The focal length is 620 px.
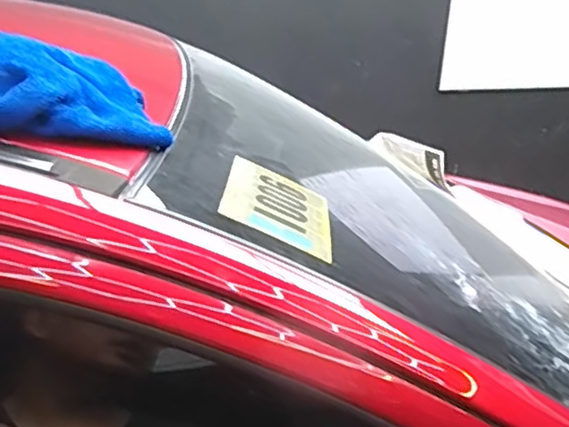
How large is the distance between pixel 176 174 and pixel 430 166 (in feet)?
3.51

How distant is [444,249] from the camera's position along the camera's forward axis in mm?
698

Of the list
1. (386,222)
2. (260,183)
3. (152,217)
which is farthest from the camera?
(386,222)

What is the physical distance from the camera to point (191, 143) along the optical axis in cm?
58.0

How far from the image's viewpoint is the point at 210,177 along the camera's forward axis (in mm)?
535

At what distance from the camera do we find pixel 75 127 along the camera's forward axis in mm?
480

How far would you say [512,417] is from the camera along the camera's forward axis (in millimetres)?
496

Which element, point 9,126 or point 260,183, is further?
point 260,183

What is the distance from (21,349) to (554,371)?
1.860ft

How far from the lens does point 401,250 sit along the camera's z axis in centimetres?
61.1

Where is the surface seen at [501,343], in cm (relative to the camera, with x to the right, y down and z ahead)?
(19.2, 11.7, 55.3)

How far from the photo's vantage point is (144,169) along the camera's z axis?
498 mm

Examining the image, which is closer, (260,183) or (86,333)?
(260,183)

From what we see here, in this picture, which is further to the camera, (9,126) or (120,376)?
(120,376)

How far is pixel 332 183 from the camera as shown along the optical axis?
688 millimetres

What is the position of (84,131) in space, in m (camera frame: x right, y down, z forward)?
(-0.156, -0.062, 0.486)

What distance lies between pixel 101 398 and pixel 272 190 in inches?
13.34

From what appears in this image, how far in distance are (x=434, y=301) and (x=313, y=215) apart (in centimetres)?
13.0

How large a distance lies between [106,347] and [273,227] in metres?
0.32

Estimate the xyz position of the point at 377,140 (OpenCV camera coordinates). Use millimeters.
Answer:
(262, -204, 1803)

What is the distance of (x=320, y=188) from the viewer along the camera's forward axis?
0.65m

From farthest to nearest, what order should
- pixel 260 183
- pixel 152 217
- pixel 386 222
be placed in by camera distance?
pixel 386 222, pixel 260 183, pixel 152 217

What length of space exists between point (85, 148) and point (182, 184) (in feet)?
0.27
